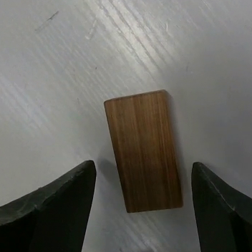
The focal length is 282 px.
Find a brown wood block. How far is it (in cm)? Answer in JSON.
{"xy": [143, 150], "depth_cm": 13.7}
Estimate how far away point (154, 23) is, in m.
0.137
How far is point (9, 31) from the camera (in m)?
0.145
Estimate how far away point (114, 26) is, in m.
0.139
